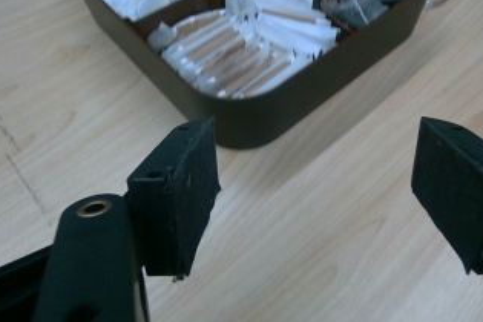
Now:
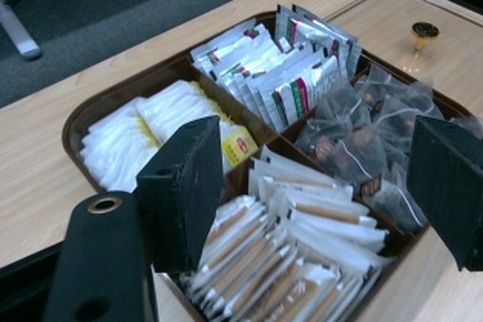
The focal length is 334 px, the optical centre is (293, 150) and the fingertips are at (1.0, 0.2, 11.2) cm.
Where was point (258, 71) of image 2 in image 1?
out of view
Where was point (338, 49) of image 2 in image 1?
out of view
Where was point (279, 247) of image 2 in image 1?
[244, 34]
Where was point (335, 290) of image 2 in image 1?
[287, 60]
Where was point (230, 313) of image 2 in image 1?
[199, 74]
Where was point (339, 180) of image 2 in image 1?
out of view
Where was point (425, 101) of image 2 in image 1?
out of view
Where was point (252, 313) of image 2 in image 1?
[216, 74]
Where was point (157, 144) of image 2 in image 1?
out of view
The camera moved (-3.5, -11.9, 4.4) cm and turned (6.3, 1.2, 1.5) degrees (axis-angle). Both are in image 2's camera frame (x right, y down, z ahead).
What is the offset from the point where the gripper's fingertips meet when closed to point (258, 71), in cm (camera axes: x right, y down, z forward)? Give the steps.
Match in image 1: out of view, so can't triangulate
Depth ≈ 30.1 cm
Right of the camera = (x - centre x) × depth / focal length = (258 - 293) × 30.1 / 334 = -3.2 cm
Down from the camera = (y - centre y) × depth / focal length = (71 - 150) × 30.1 / 334 = -7.1 cm
Offset = (right, down, depth) - fingertips = (-3.2, -7.1, 30.1) - (1.0, 0.2, 11.2) = (-4.2, -7.3, 18.9) cm
Between the fingers? no
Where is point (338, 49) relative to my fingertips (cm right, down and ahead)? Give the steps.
Match in image 1: out of view, so can't triangulate
Depth ≈ 31.2 cm
Right of the camera = (x - centre x) × depth / focal length = (338 - 293) × 31.2 / 334 = 4.2 cm
Down from the camera = (y - centre y) × depth / focal length = (49 - 150) × 31.2 / 334 = -9.4 cm
Offset = (right, down, depth) - fingertips = (4.2, -9.4, 31.2) - (1.0, 0.2, 11.2) = (3.2, -9.6, 20.0) cm
Between the fingers? no
